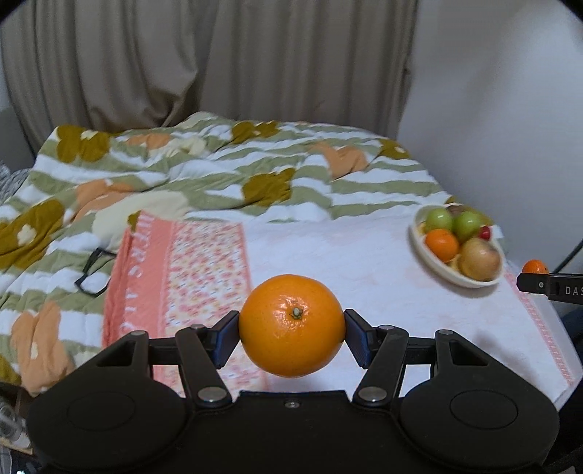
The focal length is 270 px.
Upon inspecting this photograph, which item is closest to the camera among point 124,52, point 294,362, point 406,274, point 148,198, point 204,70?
point 294,362

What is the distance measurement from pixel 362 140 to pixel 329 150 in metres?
0.304

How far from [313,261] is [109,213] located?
59.3 centimetres

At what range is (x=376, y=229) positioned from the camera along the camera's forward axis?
0.447 m

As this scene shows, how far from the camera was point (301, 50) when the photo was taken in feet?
3.479

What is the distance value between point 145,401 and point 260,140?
1130 mm

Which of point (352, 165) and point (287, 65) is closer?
point (352, 165)

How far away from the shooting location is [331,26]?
97.6 cm

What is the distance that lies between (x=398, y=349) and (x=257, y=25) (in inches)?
55.63

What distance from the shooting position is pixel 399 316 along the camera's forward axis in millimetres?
328

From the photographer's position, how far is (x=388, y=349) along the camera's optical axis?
88 millimetres

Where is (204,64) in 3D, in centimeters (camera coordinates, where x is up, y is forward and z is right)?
(89.8, 100.5, -41.1)

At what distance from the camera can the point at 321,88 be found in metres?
1.254

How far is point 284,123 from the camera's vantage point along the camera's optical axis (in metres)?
1.176

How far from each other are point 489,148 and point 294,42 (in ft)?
3.304

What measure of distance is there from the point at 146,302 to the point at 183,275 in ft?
0.207

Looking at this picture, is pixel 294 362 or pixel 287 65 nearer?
pixel 294 362

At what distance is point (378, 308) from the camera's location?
33.4 cm

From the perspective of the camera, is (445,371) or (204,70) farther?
(204,70)

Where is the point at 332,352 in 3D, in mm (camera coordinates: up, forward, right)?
(-50, 132, 20)

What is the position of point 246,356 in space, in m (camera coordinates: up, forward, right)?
(-0.109, 0.275, -0.049)

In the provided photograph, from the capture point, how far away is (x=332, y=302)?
0.139 m

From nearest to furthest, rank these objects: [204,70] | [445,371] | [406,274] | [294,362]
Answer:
[445,371]
[294,362]
[406,274]
[204,70]
